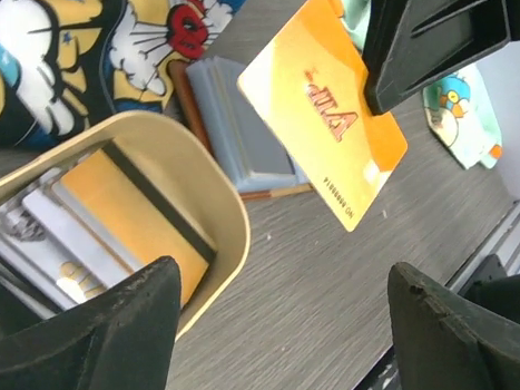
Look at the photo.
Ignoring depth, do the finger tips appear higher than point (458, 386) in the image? Yes
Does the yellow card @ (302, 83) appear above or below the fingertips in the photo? Above
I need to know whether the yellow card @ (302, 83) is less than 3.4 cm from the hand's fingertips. No
